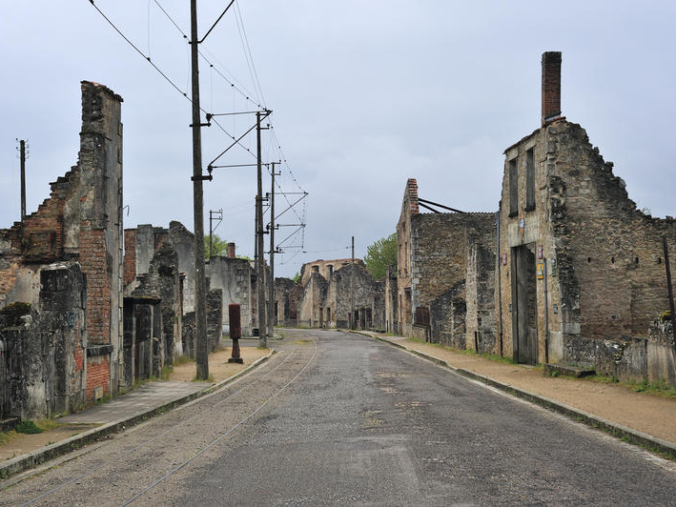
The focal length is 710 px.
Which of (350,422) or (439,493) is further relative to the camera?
(350,422)

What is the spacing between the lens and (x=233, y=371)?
869 inches

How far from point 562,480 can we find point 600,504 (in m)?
0.87

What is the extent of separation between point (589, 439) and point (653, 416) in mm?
2002

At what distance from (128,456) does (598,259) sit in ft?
48.8

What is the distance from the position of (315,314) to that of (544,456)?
229 ft

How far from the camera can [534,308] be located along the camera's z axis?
23.1 metres

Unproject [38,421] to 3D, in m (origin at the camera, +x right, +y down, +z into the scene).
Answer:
(-4.60, 2.59, 10.87)

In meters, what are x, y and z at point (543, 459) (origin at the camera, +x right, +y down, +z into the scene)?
(2.28, 2.28, 7.94)

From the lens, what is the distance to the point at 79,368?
12.9 meters

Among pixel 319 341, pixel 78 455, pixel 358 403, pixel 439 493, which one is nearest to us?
pixel 439 493

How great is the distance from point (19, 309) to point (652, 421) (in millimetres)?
10589

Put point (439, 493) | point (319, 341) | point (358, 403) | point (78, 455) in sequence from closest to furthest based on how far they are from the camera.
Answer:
point (439, 493) < point (78, 455) < point (358, 403) < point (319, 341)

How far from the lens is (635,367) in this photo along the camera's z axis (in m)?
14.6

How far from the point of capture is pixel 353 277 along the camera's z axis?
223 ft

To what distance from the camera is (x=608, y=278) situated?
19.8 metres

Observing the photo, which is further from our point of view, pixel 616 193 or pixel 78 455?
pixel 616 193

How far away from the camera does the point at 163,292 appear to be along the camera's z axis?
23867 mm

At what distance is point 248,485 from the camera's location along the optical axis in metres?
6.92

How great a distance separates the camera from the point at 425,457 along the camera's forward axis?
801 cm

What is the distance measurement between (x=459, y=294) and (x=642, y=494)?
99.4ft

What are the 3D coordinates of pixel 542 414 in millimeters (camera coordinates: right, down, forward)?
(3401, 2667, 11917)

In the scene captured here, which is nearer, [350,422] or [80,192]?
[350,422]
